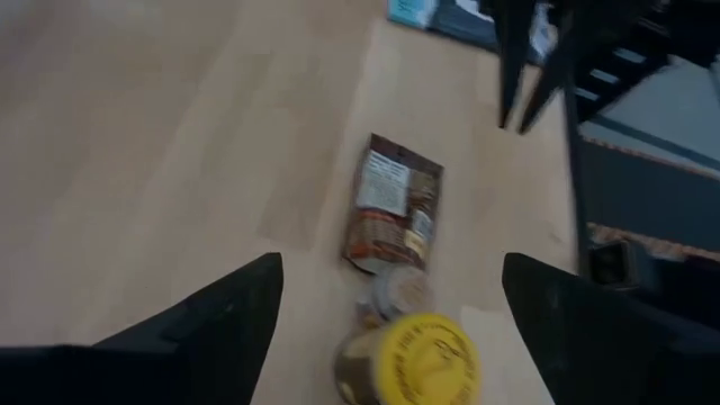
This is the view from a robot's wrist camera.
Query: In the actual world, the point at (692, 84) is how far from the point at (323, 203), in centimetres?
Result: The segment joining the point at (692, 84) and the point at (323, 203) has a length of 274.4 cm.
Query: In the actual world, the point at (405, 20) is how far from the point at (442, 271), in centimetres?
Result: The segment joining the point at (405, 20) and the point at (442, 271) has a length of 28.9 cm.
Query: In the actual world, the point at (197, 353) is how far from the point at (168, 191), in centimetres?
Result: The segment joining the point at (197, 353) and the point at (168, 191) has a length of 24.2 cm.
